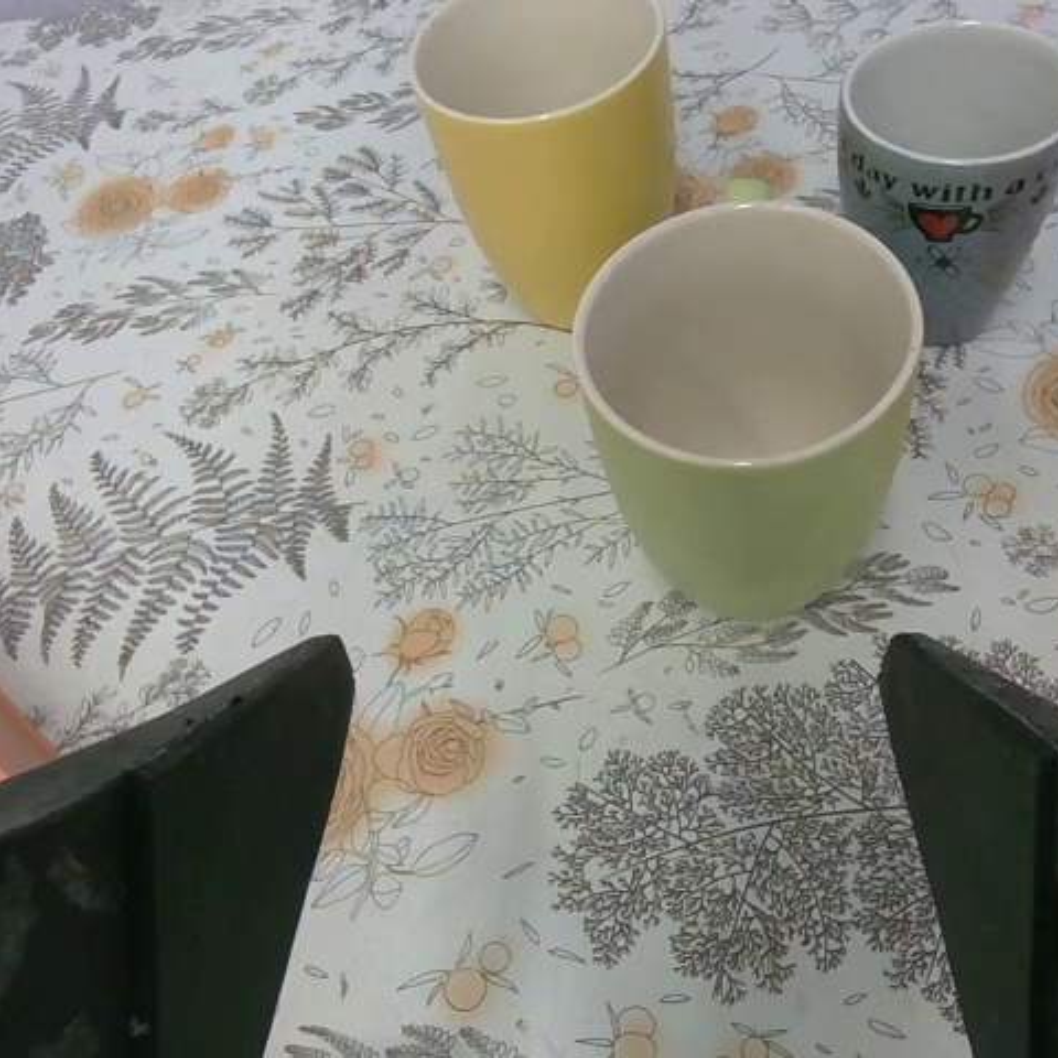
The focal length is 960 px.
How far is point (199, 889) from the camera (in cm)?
9.8
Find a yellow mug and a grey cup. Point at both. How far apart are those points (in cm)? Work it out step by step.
Yellow mug: pixel (536, 71), depth ≈ 32.9 cm
Grey cup: pixel (964, 93), depth ≈ 30.3 cm
Gap across the image ≈ 14.0 cm
Depth gap = 32.9 - 30.3 = 2.6 cm
Total distance = √(gap across the image² + depth gap²) = √(14.0² + 2.6²) = 14.2 cm
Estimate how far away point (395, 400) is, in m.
0.361
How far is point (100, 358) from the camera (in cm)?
39.4
